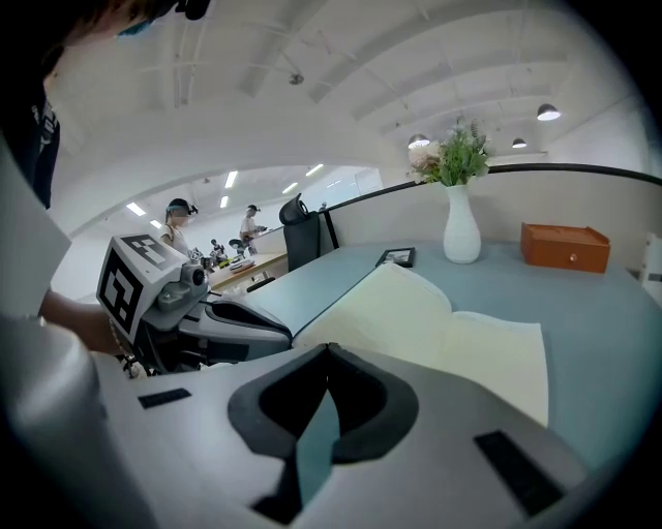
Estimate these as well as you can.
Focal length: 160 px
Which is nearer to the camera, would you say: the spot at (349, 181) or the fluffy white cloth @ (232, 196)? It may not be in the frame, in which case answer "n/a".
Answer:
n/a
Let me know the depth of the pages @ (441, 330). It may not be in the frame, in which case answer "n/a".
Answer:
The pages @ (441, 330) sits about 185 mm away.
